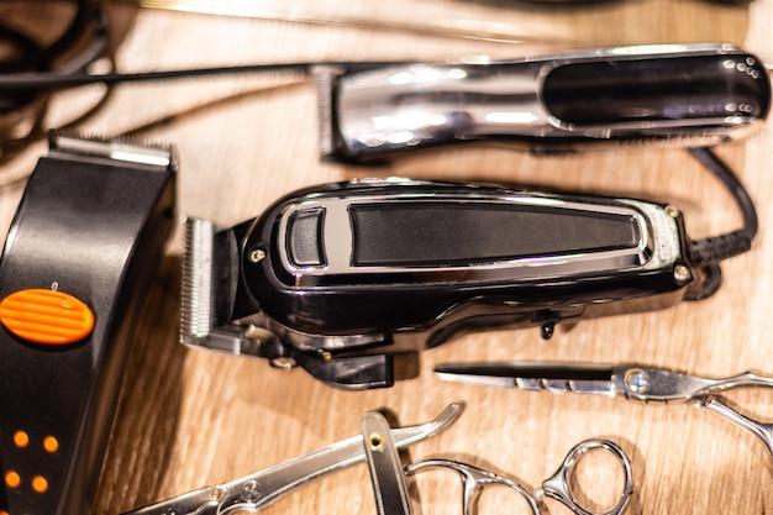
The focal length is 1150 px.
**Whats the length of the black plastic grip at (658, 89)
Report lengths in centimeters. Round it. Spell it out.**
eight centimetres

**Would you mind estimating how wide the chrome hair clipper at (419, 272) is? Report lengths in centimeters. Round it. Spell it out.**
five centimetres

**the scissor blade at (534, 376) how wide
Report lengths in centimeters. Round it. Spell it out.**
one centimetre

**Depth of the scissor blade at (534, 376) from the viewer? Report lengths in centimeters. Round it. Spell it out.**
forty centimetres

**Estimate the actual length of the chrome hair clipper at (419, 272). Report lengths in centimeters. Round it. Spell it out.**
sixteen centimetres

**How long is the scissor blade at (534, 376) please? Report lengths in centimeters. Round it. Spell it out.**
six centimetres

**real length of the clipper teeth at (114, 148)? Report lengths in centimeters. Round it. Spell it out.**
four centimetres

